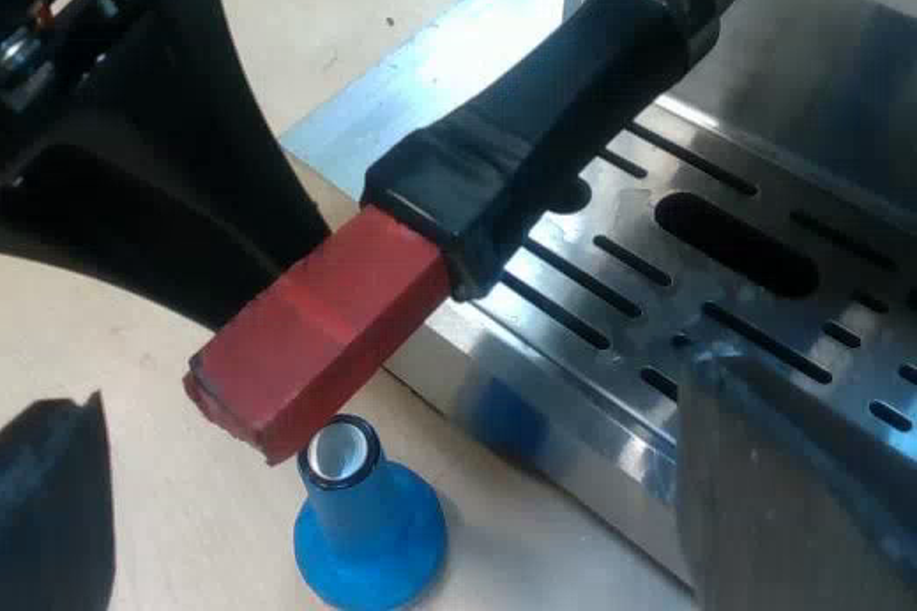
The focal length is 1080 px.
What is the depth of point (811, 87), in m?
0.342
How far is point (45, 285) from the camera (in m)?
0.462
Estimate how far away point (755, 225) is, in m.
0.355
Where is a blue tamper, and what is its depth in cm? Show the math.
Pixel: (370, 532)
Opposite edges: (305, 577), (411, 471)
Apparent span = sqrt((411 - 305)^2 + (577 - 471)^2) = 150 px
True span ≈ 4.8 cm
Distance = focal length * true span / apparent span = 1080 * 4.8 / 150 = 34.6 cm
